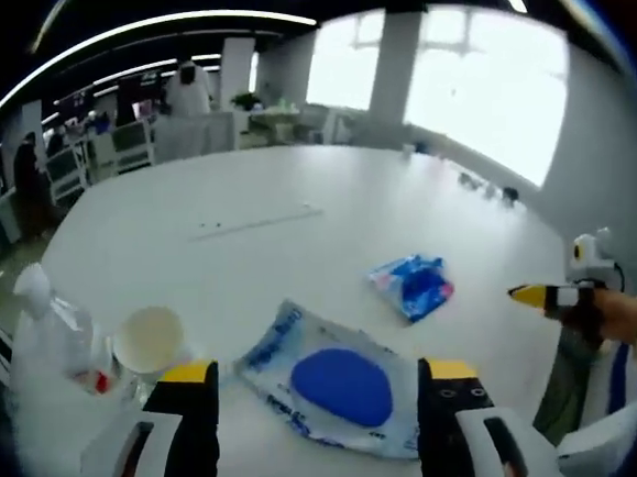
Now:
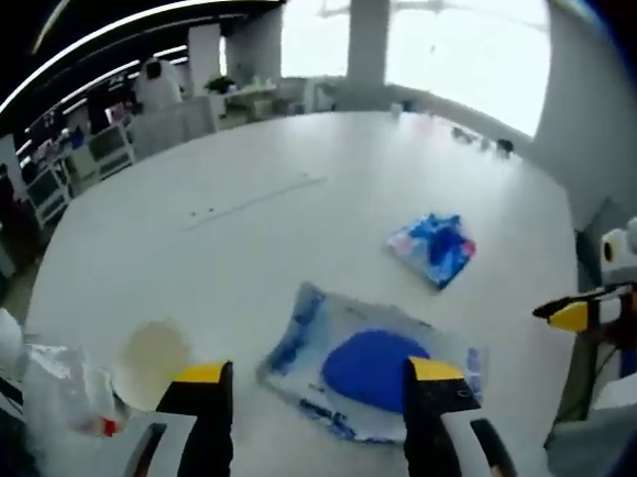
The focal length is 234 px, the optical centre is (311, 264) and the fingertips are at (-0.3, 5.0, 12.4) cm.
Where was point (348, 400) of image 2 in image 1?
[309, 403]
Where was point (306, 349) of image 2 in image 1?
[280, 354]
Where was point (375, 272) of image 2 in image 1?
[353, 300]
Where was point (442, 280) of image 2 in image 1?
[415, 315]
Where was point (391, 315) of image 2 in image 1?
[359, 339]
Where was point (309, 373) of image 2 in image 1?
[280, 375]
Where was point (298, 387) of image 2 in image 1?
[269, 385]
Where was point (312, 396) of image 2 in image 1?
[279, 394]
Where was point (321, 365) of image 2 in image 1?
[291, 370]
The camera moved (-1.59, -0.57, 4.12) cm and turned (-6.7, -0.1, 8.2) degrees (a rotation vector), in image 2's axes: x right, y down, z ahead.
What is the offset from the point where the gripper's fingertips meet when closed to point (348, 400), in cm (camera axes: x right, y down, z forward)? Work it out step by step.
Same point in image 1: (309, 403)
Lens distortion: large, but it mostly cancels out here
With the camera's turn undone = (309, 403) rotated by (6.7, 0.1, -8.2) degrees = (326, 367)
Disparity in y = 367 − 400 = -33 px
Pixels from centre = 367 − 264 = 103 px
Depth = (focal length × move down − pixels from centre × move ahead) ÷ disparity = (234 × (-0.57) − 103 × 4.12) ÷ (-33) = (-133.38 − 424.36) ÷ (-33) = -557.74 ÷ (-33) = 16.9 cm
Right of the camera ≈ 3.1 cm
Down from the camera ≈ 11.3 cm
From the fingertips = (right, down, depth) − fingertips = (3.1, 11.3, 16.9) − (-0.3, 5.0, 12.4) = (3.4, 6.3, 4.5) cm
Is that point where the fingertips would close? no
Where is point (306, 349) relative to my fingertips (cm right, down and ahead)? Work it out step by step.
Same point in image 1: (280, 354)
Lens distortion: too large to triangulate
Depth by eye ≈ 20.3 cm
Right of the camera ≈ -0.4 cm
Down from the camera ≈ 7.7 cm
From the fingertips = (right, down, depth) − fingertips = (-0.4, 7.7, 20.3) − (-0.3, 5.0, 12.4) = (-0.1, 2.7, 7.9) cm
Is that point where the fingertips would close? no
